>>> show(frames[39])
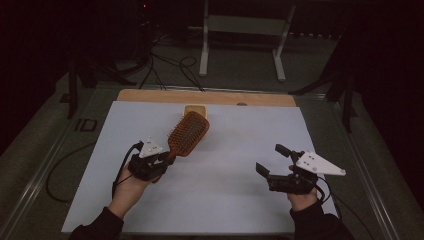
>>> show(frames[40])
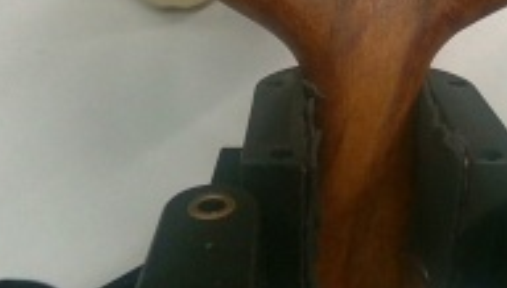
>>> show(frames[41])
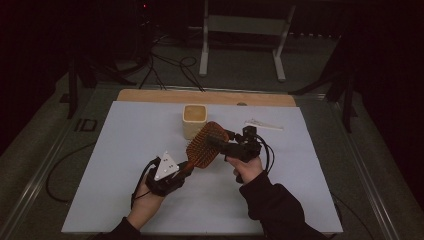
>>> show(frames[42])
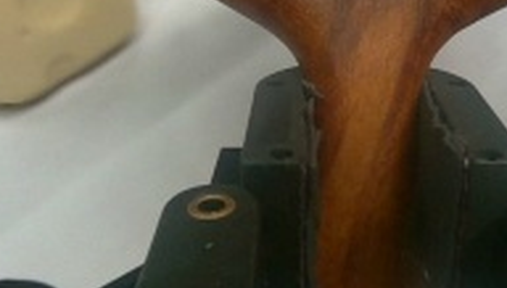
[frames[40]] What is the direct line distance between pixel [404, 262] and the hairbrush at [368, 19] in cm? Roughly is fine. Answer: 4 cm.
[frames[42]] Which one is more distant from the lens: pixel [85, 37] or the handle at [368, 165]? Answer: Pixel [85, 37].
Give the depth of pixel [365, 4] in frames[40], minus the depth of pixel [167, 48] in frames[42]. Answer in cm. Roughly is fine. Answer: -20 cm.
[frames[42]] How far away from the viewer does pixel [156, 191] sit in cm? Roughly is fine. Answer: 22 cm.
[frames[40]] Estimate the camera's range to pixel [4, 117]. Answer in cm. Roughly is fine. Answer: 24 cm.
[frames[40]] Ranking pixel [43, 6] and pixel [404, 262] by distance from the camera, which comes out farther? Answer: Pixel [43, 6].
